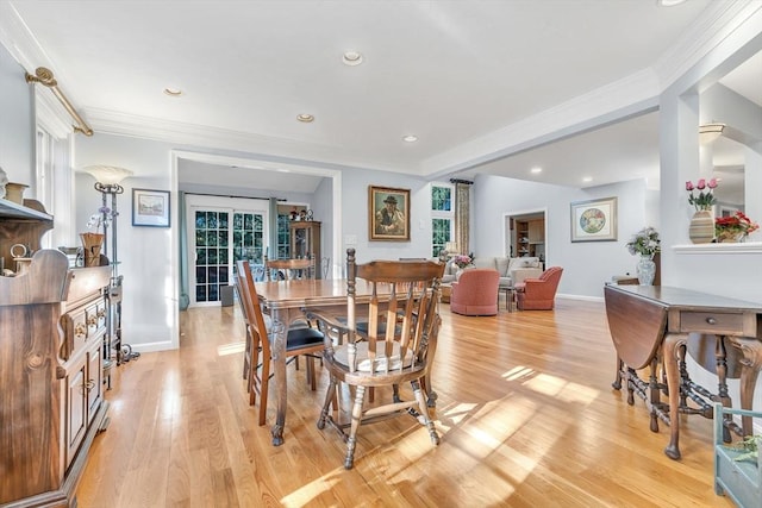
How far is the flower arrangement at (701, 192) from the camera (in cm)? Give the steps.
Edges: (685, 185), (717, 185)
Actual size ~ 20.6 cm
Size in the image = 717 - 685 = 32 px
Focal length ~ 340 px
Distance = focal length * actual size / size in the image = 340 * 20.6 / 32 = 218.9 cm
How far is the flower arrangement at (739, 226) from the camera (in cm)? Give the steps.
Edges: (715, 226), (759, 226)
Actual size ~ 25.8 cm
Size in the image = 759 - 715 = 44 px
Distance = focal length * actual size / size in the image = 340 * 25.8 / 44 = 199.4 cm
